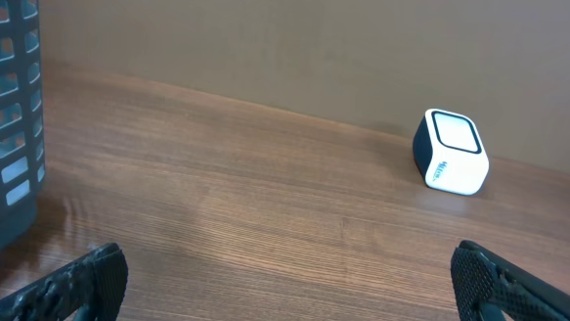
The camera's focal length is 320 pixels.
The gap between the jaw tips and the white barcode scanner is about 0.444 m.
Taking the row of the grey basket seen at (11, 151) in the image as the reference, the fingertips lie below it.
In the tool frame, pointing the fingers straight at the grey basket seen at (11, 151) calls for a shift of 0.200 m to the left and 0.029 m down.
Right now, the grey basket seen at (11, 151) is 0.239 m from the gripper tips.
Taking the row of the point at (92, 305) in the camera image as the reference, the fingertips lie above it.
